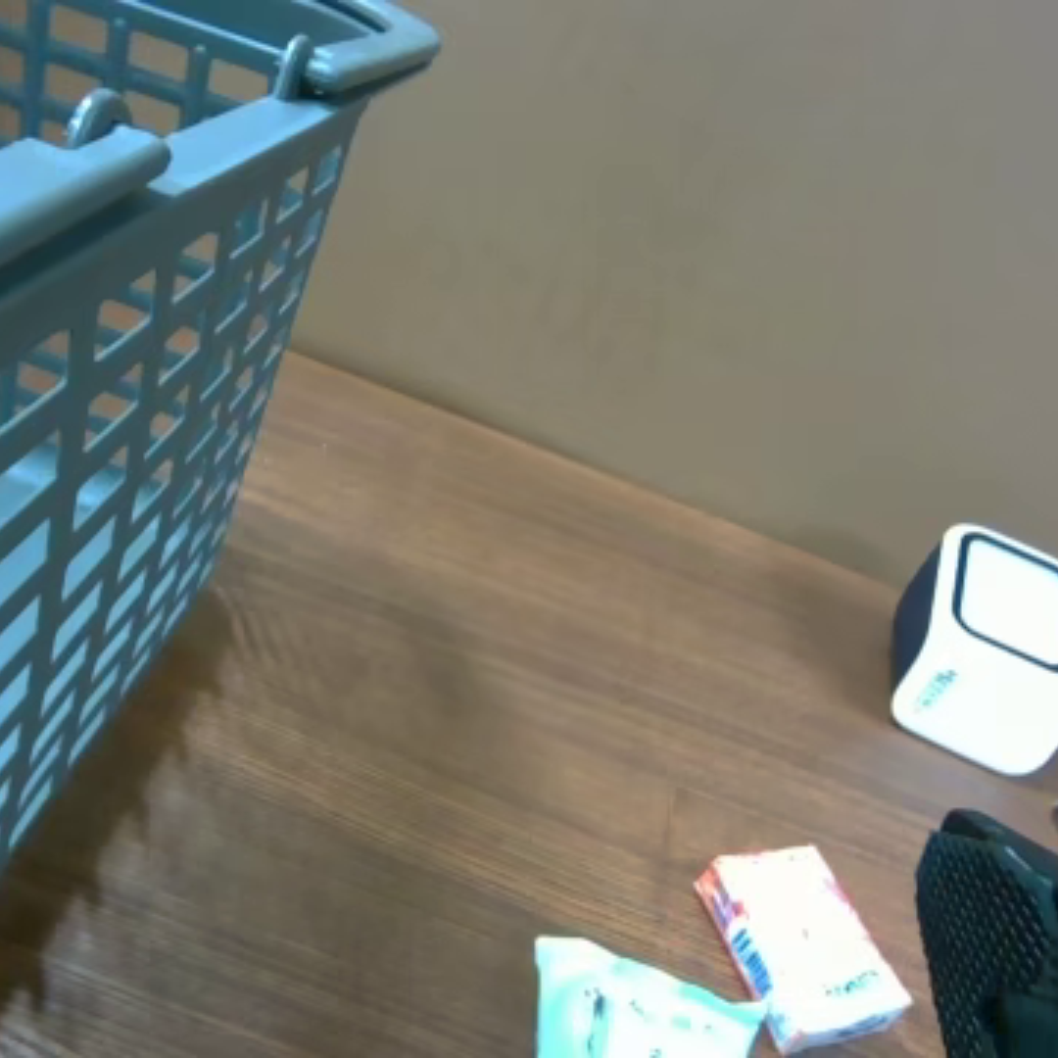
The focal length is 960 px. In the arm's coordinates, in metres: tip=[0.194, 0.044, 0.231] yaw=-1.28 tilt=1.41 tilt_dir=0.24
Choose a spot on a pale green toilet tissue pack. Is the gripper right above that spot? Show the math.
Pale green toilet tissue pack: pixel (618, 1012)
Spot straight below the gripper: below the picture
Error right in the picture ≈ 0.130 m
Error up in the picture ≈ 0.113 m
Picture right, in the arm's axes = (cos(yaw), sin(yaw)) = (cos(-1.28), sin(-1.28)) = (0.287, -0.958)
Picture up, in the arm's axes = (-sin(yaw), cos(yaw)) = (0.958, 0.287)
Move = error right * picture right + error up * picture up = 0.130 * (0.287, -0.958) + 0.113 * (0.958, 0.287) = (0.146, -0.092) m
Goal = tip + move = (0.194, 0.044) + (0.146, -0.092) = (0.340, -0.048) m
Distance to move = sqrt(0.146^2 + (-0.092)^2) = 0.173 m
Lined up (within 0.02 m)? 0.173 >= 0.02, so no
